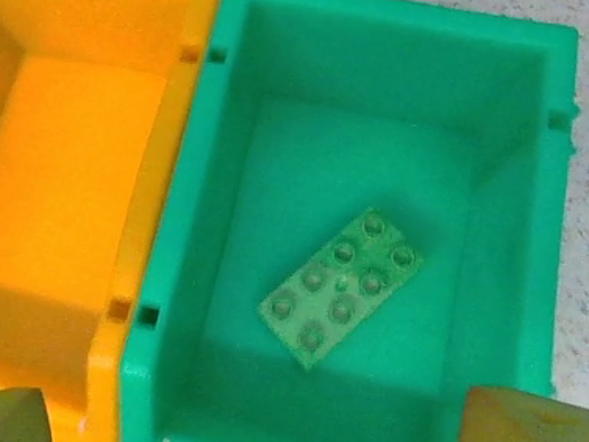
Q: For this image, determine the depth of the green bin at (367, 8).
A: 0.21 metres
Q: Which has the larger depth value, pixel (547, 341) or pixel (119, 202)?
A: pixel (119, 202)
Q: What is the depth value of pixel (305, 374)?
A: 0.25 metres
Q: So how far away from us is pixel (280, 57) in this picture?
A: 0.24 metres
Q: Which one is deeper in the image, pixel (188, 94) or pixel (286, 416)?
A: pixel (286, 416)
Q: Can you tell how far pixel (22, 236) is from the camera?
A: 0.26 metres
Q: What's the distance between pixel (547, 341) and the green bin at (367, 8)?
A: 0.12 metres
